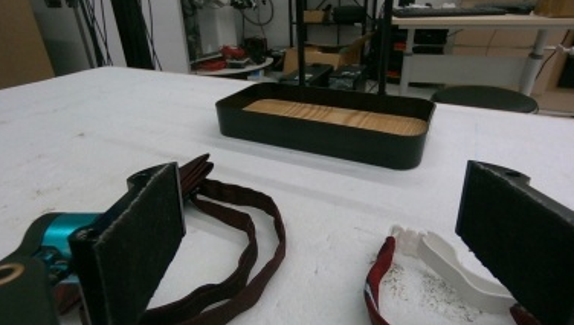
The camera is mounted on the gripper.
<question>What is the distance between the spot at pixel (307, 231) and the brown strap at (229, 281), measured point to point? Give it in centimetres. Leave out the unit.</question>
<answer>6</answer>
<question>Estimate how far from the lens the brown strap at (229, 281) is. Give it in centimetres. Leave out the unit.</question>
<answer>15</answer>
<question>depth of the white clip at (451, 266)
Give it in centimetres. Leave out the unit.</question>
<answer>16</answer>
<question>What's the distance between the spot at pixel (34, 139) and the spot at pixel (83, 151)? Give it in centimetres. Leave out the unit.</question>
<answer>8</answer>
<question>Report the point-to-point distance between the white clip at (451, 266) and the spot at pixel (19, 32). Give it in centimetres. Leave out the unit.</question>
<answer>207</answer>
<question>The spot at pixel (333, 170) from the spot at pixel (477, 292), distance? Give it in centimetres. Leave out the unit.</question>
<answer>14</answer>
<question>What is the depth value of the spot at pixel (353, 173)? Give it in centimetres. Leave out the unit.</question>
<answer>26</answer>
<question>distance from camera to the spot at pixel (19, 32)? Give it in centimetres. Leave out the unit.</question>
<answer>157</answer>
